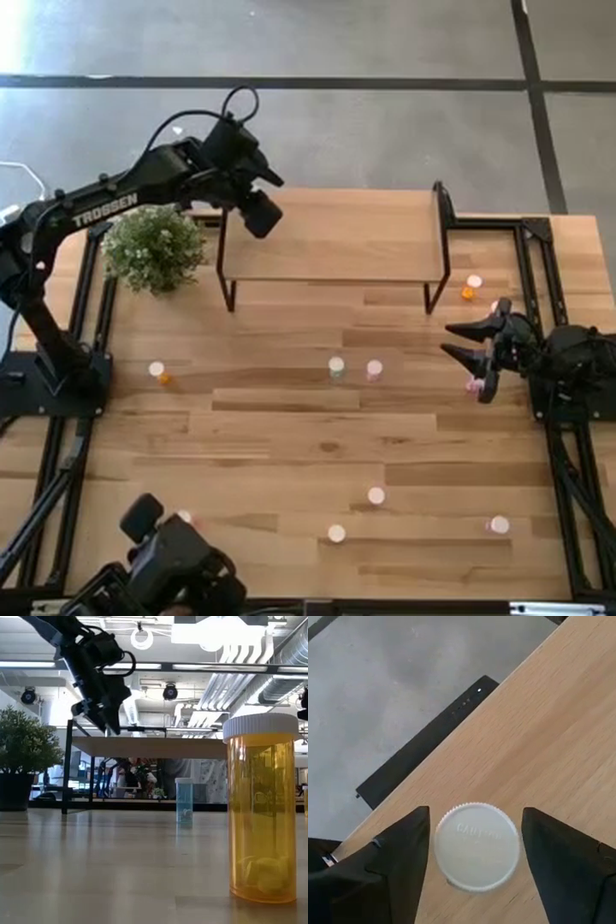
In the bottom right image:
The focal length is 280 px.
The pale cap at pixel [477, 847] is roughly 2.6 cm across.
